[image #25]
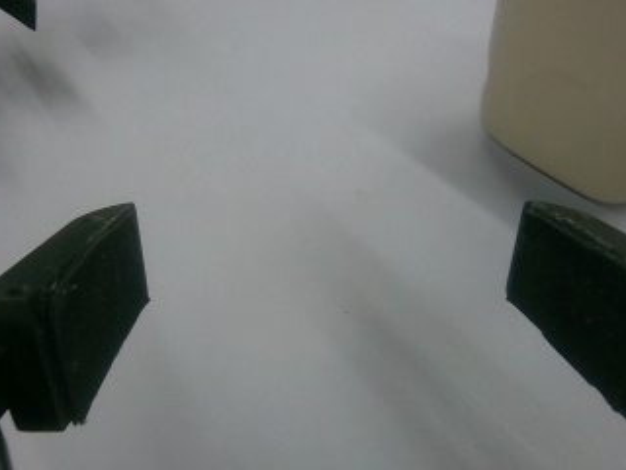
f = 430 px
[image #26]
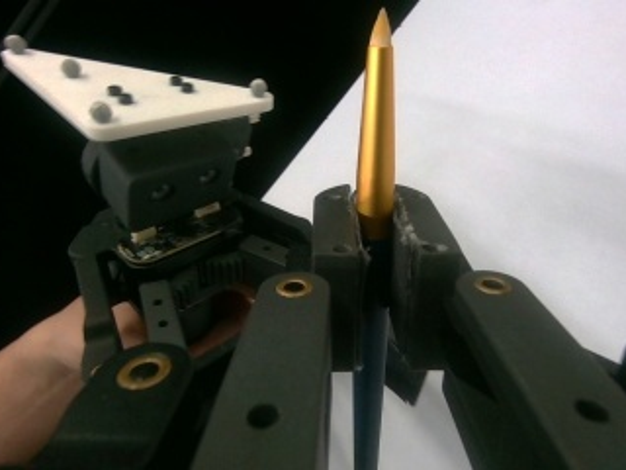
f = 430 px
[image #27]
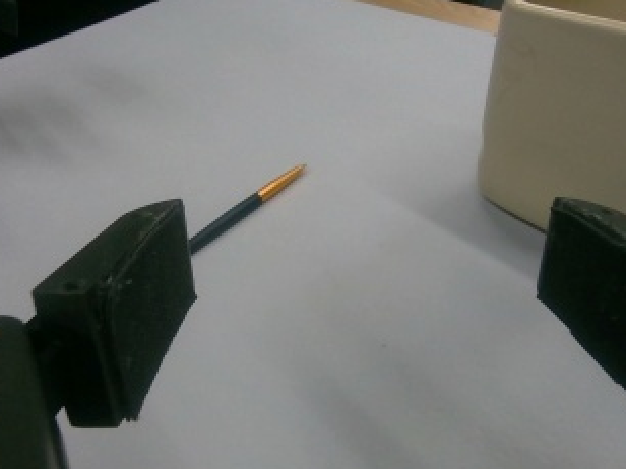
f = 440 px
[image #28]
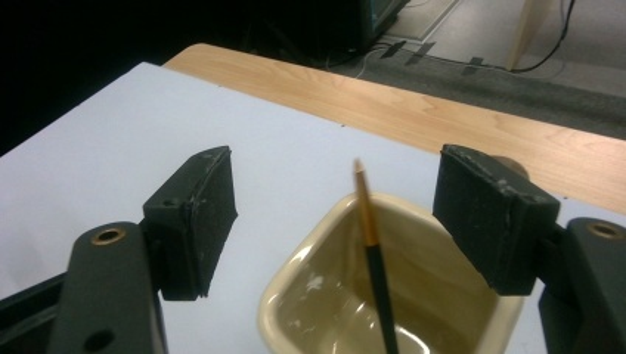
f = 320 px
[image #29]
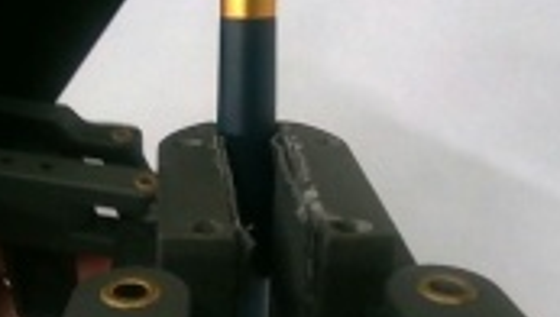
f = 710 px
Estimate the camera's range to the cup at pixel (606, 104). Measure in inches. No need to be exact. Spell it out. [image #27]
Six inches.
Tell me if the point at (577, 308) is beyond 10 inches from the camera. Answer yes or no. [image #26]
No.
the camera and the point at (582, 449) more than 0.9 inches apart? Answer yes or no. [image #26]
Yes.
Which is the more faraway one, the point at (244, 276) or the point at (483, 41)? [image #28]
The point at (483, 41).
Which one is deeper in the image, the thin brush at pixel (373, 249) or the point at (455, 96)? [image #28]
The point at (455, 96).
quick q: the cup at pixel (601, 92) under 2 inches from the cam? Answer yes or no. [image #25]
No.
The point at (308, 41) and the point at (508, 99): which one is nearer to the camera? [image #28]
The point at (508, 99).
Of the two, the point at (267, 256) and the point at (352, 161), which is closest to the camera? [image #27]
The point at (267, 256).
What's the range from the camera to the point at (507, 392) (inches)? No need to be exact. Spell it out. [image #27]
Seven inches.
